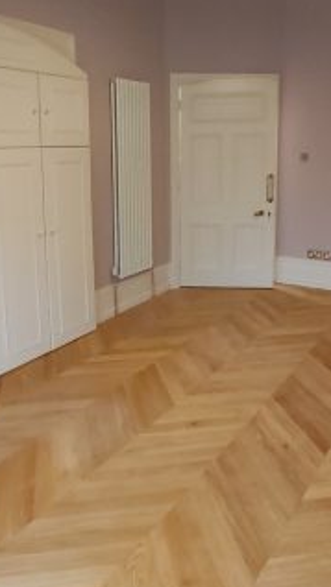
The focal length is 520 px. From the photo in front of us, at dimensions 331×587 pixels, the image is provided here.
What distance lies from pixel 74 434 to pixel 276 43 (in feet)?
13.6

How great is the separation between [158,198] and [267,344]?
1855 millimetres

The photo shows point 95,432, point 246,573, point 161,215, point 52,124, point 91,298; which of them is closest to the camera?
point 246,573

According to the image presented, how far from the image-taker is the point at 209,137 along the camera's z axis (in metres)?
5.04

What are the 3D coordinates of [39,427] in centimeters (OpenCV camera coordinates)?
(-68, 70, 284)

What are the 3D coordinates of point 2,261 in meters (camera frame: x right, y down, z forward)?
(-1.05, -0.22, 3.26)

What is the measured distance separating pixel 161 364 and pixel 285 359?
0.84 meters

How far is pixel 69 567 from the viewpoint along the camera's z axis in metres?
1.95

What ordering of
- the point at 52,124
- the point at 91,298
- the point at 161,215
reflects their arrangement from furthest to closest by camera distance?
the point at 161,215, the point at 91,298, the point at 52,124

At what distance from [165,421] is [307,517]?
35.1 inches

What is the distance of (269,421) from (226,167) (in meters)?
2.94

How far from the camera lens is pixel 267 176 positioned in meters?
5.13

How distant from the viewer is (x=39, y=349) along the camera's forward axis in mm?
3694

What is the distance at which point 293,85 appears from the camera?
497 cm

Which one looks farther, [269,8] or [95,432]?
[269,8]

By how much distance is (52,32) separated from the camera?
3447mm

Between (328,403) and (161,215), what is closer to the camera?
(328,403)

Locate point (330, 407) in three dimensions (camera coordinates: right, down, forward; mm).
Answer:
(903, 603, 3070)

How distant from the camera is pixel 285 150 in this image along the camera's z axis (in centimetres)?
519

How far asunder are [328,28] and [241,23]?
0.81 m

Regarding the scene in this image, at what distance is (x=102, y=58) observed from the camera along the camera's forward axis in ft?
13.0

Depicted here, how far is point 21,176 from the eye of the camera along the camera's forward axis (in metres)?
3.27
